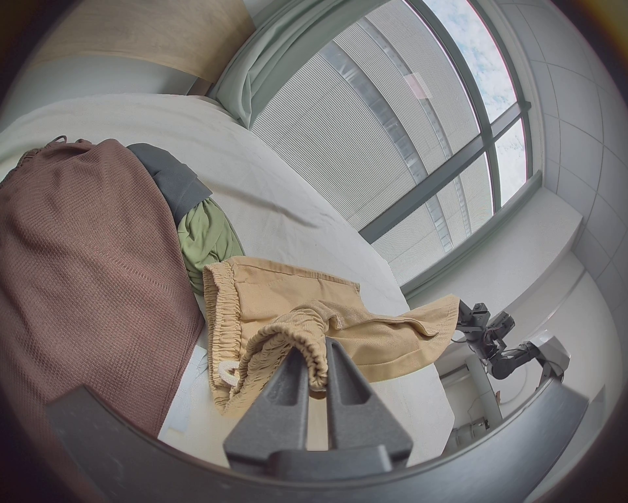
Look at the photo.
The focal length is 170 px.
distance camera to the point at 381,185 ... 121.9cm
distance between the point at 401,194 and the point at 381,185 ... 22.8cm
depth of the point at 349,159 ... 106.5cm
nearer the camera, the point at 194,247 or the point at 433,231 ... the point at 194,247
